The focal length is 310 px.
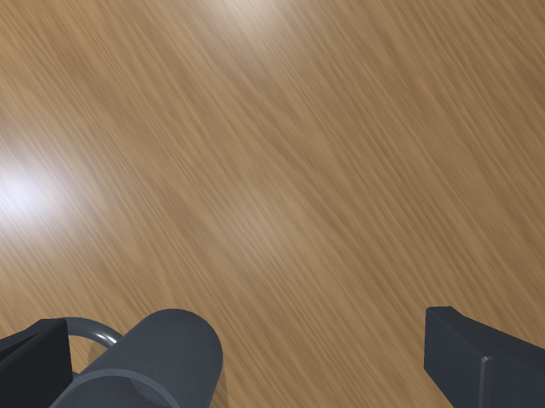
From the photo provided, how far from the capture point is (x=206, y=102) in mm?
207

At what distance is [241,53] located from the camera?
0.207 metres

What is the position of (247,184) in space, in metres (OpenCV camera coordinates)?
(-0.017, -0.013, 0.207)

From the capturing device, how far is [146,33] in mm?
208

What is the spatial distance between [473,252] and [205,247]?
17.6 cm

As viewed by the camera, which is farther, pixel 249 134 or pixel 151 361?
pixel 249 134

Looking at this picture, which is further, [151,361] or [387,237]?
[387,237]

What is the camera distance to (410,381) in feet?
0.672

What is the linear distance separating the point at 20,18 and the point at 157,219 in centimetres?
16.4

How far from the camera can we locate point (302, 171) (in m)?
0.206

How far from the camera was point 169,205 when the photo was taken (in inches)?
8.17

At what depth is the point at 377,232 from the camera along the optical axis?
20.5 centimetres

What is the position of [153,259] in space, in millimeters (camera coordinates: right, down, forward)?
(-79, 37, 208)

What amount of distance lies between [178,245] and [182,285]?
2.6cm

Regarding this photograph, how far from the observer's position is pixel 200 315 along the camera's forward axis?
0.207m

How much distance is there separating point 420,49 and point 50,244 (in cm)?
27.7
